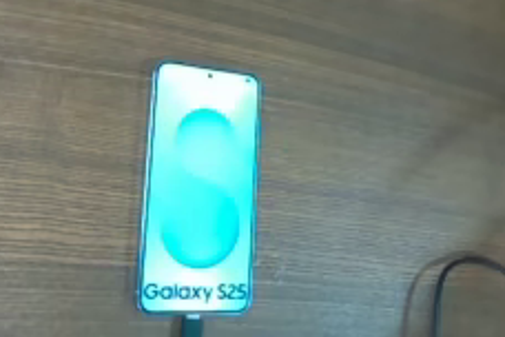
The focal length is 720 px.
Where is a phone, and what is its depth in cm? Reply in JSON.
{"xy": [202, 151], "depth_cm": 43.3}
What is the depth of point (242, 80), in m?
0.45
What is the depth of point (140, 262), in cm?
41.0
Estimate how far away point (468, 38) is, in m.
0.58
